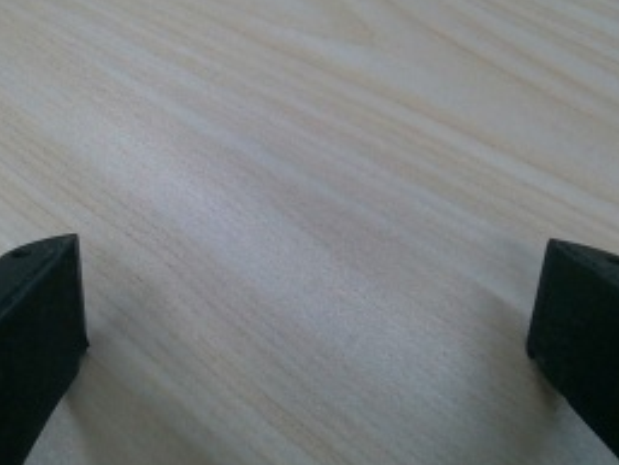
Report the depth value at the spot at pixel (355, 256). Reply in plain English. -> The distance from the camera to the spot at pixel (355, 256) is 11.3 cm.
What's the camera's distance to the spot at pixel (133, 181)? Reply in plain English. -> The distance from the camera to the spot at pixel (133, 181) is 11.5 cm.
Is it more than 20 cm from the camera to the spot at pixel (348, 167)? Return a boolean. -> False
